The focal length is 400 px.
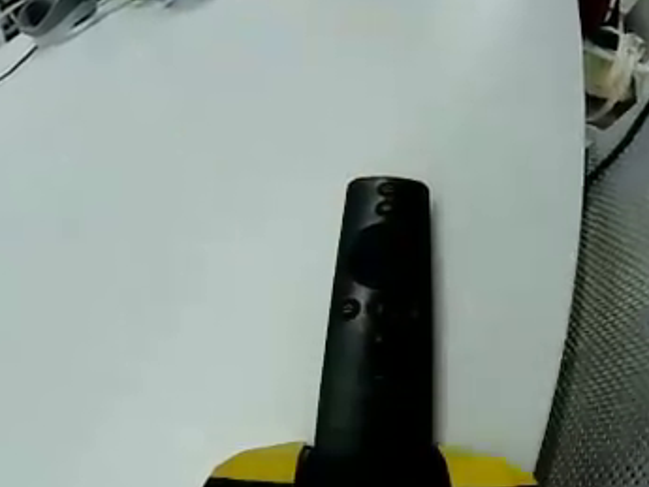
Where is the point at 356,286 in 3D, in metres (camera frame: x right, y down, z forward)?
(0.010, 0.014, 0.129)

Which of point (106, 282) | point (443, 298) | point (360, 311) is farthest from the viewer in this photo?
point (106, 282)

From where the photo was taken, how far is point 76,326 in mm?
164

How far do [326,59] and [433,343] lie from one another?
0.226 m

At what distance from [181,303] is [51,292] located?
0.088 metres

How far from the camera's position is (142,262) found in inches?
7.16

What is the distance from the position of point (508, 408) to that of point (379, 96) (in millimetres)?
195

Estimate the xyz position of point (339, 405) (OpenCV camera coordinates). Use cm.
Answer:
(0.4, 4.7, 11.0)

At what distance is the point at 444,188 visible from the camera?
0.611ft

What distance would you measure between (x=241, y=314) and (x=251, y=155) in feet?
0.321

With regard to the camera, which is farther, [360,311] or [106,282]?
[106,282]

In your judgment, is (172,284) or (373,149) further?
(373,149)

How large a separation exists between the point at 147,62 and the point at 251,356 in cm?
31.4

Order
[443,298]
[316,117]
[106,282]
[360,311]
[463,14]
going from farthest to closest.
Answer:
[463,14], [316,117], [106,282], [443,298], [360,311]

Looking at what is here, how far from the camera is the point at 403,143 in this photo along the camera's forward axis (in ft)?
0.684

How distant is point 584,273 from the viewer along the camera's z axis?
0.508 feet

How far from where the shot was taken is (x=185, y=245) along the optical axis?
0.604 feet

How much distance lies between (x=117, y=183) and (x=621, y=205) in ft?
0.924

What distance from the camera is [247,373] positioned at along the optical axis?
14.3 centimetres

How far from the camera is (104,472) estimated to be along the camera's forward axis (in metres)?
0.122

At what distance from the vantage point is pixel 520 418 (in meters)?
0.119

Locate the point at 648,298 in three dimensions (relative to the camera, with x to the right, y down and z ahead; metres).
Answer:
(0.128, 0.022, 0.119)
